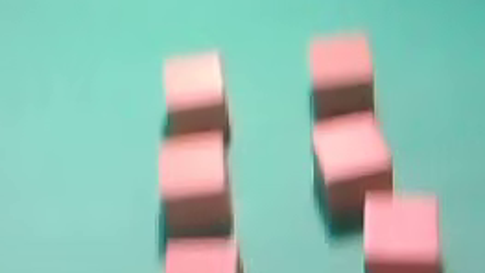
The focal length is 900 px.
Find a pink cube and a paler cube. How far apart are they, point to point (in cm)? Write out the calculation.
Pink cube: pixel (401, 237), depth ≈ 35.9 cm
Paler cube: pixel (353, 157), depth ≈ 39.4 cm
Offset across the image ≈ 3.2 cm
Depth offset = 39.4 - 35.9 = 3.5 cm
Distance = sqrt(offset across the image^2 + depth offset^2) = sqrt(3.2^2 + 3.5^2) = 4.7 cm
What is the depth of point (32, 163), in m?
0.447
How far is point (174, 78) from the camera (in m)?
0.451
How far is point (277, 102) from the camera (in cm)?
46.2
